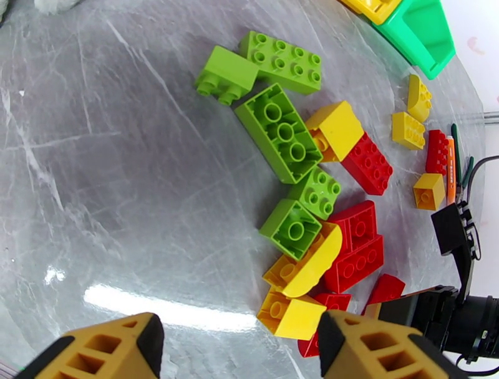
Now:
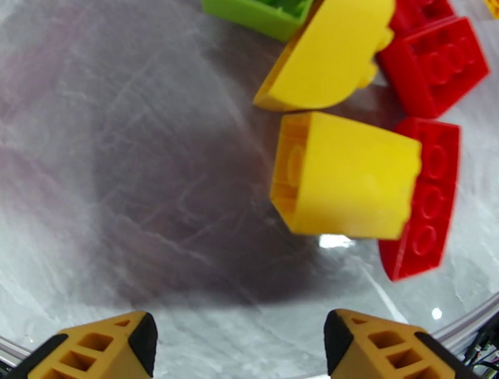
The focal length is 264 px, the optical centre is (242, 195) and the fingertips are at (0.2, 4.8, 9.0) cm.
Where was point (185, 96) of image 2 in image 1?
[235, 269]
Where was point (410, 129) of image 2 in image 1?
[324, 299]
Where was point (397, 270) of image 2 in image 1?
[306, 352]
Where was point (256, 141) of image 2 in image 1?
[258, 293]
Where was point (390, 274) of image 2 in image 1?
[303, 354]
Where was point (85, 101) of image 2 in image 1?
[184, 254]
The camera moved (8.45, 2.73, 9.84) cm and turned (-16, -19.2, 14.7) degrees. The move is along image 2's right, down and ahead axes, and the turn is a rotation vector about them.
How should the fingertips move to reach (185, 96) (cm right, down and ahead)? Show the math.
In image 1: (235, 269)
Lens distortion: small
Without the rotation = (235, 269) rotated by (16, 19.2, -14.7) degrees = (335, 183)
Shift in x = 335 - 185 = 150 px
Pixels from centre = 335 - 242 = 93 px
Depth = (focal length * move right - pixels from centre * move ahead) / shift = (264 * 8.45 - 93 * 9.84) / 150 = (2230.8 - 915.12) / 150 = 1315.68 / 150 = 8.8 cm
Right of the camera ≈ -2.0 cm
Down from the camera ≈ -3.5 cm
Offset = (right, down, depth) - fingertips = (-2.0, -3.5, 8.8) - (0.2, 4.8, 9.0) = (-2.2, -8.3, -0.2) cm
If I closed now, would that point be between the fingertips? no
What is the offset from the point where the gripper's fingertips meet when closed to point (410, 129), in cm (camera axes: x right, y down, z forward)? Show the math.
In image 1: (324, 299)
Lens distortion: too large to triangulate
Depth by eye ≈ 7.3 cm
Right of the camera ≈ 5.7 cm
Down from the camera ≈ -2.2 cm
Offset = (right, down, depth) - fingertips = (5.7, -2.2, 7.3) - (0.2, 4.8, 9.0) = (5.5, -7.0, -1.7) cm
If I closed now, would that point be between the fingertips? no
